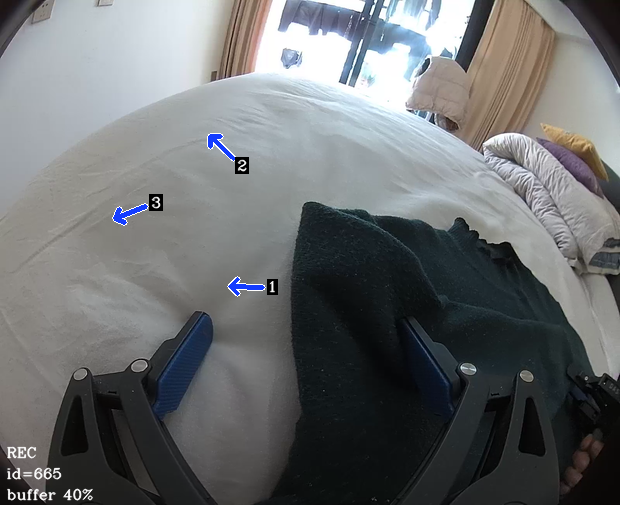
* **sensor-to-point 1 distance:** 11cm
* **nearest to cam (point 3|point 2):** point 3
